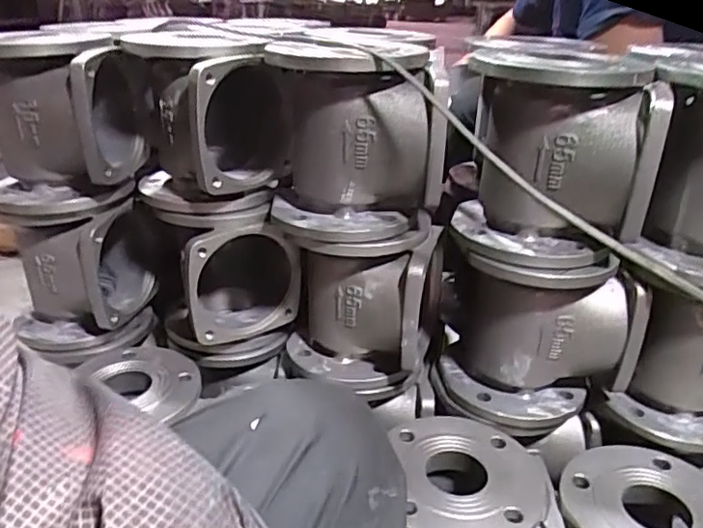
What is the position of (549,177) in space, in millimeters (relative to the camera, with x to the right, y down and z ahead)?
(195, -85, 602)

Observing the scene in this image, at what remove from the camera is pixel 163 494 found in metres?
0.206

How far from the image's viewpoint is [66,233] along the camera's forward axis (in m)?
0.732

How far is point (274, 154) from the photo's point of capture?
0.770 m

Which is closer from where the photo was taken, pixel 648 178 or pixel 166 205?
pixel 648 178

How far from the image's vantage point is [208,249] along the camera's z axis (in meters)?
0.727

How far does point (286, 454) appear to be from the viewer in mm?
306

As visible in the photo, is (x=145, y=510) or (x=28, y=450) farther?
(x=28, y=450)

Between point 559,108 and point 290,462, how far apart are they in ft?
1.440

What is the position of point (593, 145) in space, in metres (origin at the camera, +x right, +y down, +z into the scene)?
(0.229, -0.112, 0.580)

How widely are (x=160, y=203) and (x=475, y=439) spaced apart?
461 millimetres

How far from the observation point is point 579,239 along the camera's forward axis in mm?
647

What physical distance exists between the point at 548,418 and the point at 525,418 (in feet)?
0.089

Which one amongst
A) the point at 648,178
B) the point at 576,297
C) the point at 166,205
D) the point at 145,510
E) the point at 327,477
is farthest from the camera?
the point at 166,205

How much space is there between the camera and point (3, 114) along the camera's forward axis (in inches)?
27.68

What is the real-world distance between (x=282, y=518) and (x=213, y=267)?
600mm

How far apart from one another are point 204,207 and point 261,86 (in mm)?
162

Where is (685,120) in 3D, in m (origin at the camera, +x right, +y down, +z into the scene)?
(0.325, -0.140, 0.598)

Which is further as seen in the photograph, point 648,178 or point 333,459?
point 648,178

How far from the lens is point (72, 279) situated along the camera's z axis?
79.5 centimetres

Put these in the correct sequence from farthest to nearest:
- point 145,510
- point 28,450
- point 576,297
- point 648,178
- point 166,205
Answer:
point 166,205
point 576,297
point 648,178
point 28,450
point 145,510

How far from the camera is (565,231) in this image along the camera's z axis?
638 mm

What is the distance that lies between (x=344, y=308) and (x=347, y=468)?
1.407ft
